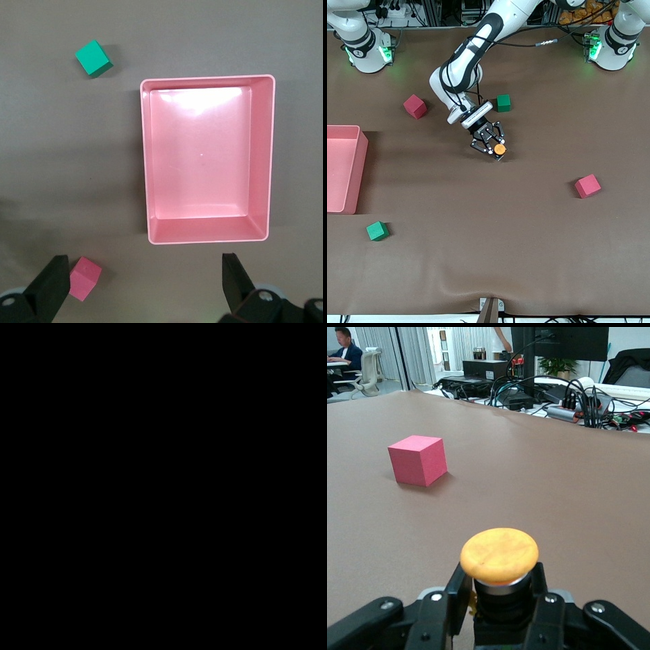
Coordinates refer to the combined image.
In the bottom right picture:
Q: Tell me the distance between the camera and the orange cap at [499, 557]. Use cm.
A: about 12.6 cm
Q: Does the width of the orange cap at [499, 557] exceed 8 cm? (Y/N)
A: N
